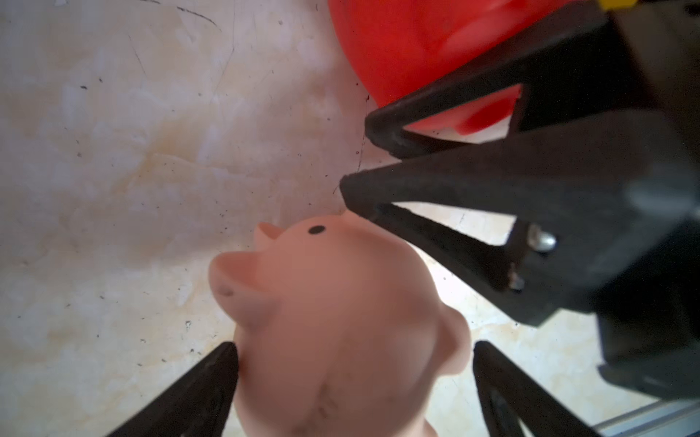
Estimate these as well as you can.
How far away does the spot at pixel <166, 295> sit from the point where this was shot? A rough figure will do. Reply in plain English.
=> Maybe 17 cm.
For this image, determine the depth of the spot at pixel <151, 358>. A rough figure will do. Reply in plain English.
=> The spot at pixel <151, 358> sits about 17 cm away.
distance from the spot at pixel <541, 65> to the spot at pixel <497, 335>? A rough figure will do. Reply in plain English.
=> About 19 cm apart.
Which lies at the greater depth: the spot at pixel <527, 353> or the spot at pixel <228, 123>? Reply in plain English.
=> The more distant is the spot at pixel <527, 353>.
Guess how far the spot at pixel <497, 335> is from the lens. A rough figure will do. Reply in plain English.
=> Estimated at 20 cm.
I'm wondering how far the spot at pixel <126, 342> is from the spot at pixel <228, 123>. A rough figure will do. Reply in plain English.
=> Close to 16 cm.
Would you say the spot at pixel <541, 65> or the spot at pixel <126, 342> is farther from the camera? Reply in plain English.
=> The spot at pixel <126, 342>, it's more distant.
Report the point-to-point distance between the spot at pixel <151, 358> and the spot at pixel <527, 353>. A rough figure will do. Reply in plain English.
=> That's roughly 29 cm.
